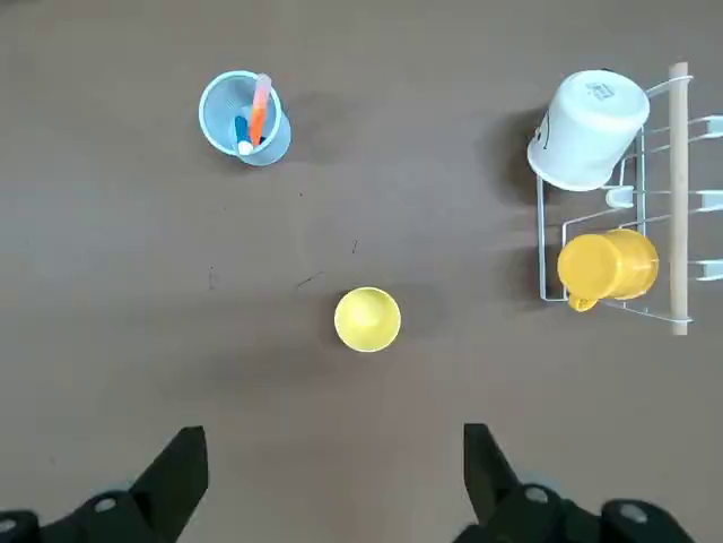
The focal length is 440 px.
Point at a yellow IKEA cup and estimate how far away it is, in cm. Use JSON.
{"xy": [611, 265], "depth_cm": 41.7}
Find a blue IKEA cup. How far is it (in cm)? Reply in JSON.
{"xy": [227, 98], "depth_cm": 50.1}
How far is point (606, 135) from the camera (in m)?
0.413
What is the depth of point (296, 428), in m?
0.605
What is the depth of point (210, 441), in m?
0.610
